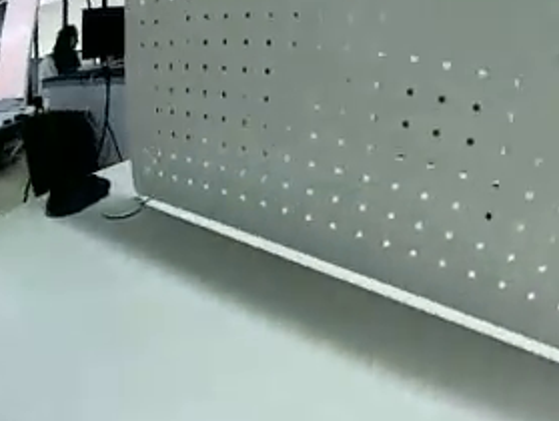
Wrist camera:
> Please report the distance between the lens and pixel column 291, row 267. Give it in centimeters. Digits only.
40.2
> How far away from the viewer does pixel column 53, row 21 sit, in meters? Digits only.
4.585
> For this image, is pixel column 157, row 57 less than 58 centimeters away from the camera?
yes
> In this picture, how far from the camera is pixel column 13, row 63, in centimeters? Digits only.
62.5
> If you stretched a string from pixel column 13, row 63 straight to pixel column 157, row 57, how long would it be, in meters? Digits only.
0.409
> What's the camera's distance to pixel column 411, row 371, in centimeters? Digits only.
27.6
